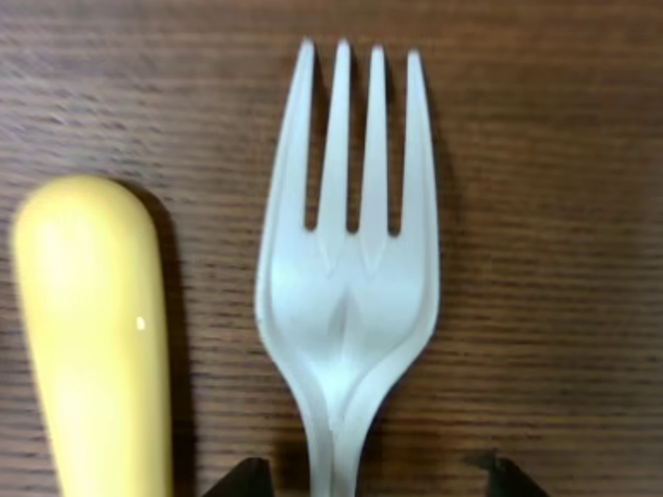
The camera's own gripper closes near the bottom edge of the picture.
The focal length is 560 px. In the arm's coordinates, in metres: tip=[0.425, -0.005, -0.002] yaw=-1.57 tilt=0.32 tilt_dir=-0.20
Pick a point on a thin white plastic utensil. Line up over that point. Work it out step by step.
Thin white plastic utensil: at (345, 285)
Where the gripper would land: (374, 459)
Error right in the picture ≈ -0.005 m
Error up in the picture ≈ 0.034 m
Picture right, in the arm's axes = (cos(yaw), sin(yaw)) = (cos(-1.57), sin(-1.57)) = (0.001, -1.000)
Picture up, in the arm's axes = (-sin(yaw), cos(yaw)) = (1.000, 0.001)
Move = error right · picture right + error up · picture up = -0.005 · (0.001, -1.000) + 0.034 · (1.000, 0.001) = (0.034, 0.005) m
New position = tip + move = (0.425, -0.005) + (0.034, 0.005) = (0.459, 0.000) m
Length of the move = √(0.034² + 0.005²) = 0.034 m
Lined up before the move (within 0.02 m)? 0.034 ≥ 0.02, so no
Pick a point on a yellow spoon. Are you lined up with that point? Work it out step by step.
Yellow spoon: at (86, 261)
Where the gripper would land: (374, 459)
Error right in the picture ≈ -0.047 m
Error up in the picture ≈ 0.038 m
Picture right, in the arm's axes = (cos(yaw), sin(yaw)) = (cos(-1.57), sin(-1.57)) = (0.001, -1.000)
Picture up, in the arm's axes = (-sin(yaw), cos(yaw)) = (1.000, 0.001)
Move = error right · picture right + error up · picture up = -0.047 · (0.001, -1.000) + 0.038 · (1.000, 0.001) = (0.038, 0.047) m
New position = tip + move = (0.425, -0.005) + (0.038, 0.047) = (0.463, 0.042) m
Length of the move = √(0.038² + 0.047²) = 0.060 m
Lined up (within 0.02 m)? 0.060 ≥ 0.02, so no
